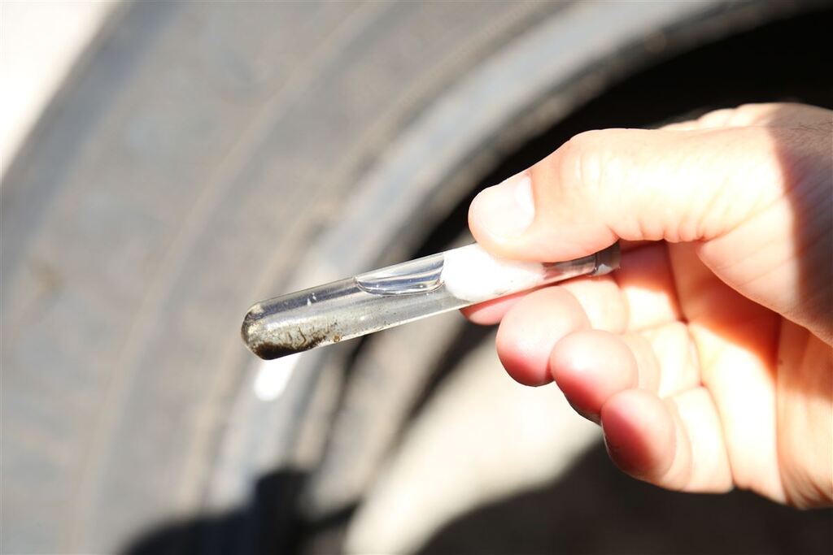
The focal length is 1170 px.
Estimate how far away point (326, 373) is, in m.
0.327
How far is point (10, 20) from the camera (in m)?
0.363
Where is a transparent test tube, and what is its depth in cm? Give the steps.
Position in the image: (402, 297)
Endpoints: (242, 331), (618, 250)
Span in pixels = √((618 - 242)² + (331 - 250)²) = 385 px
True span ≈ 8.8 cm
Distance from the camera = focal length × true span / span in pixels = 1170 × 8.8 / 385 = 26.7 cm
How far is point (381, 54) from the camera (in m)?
0.332
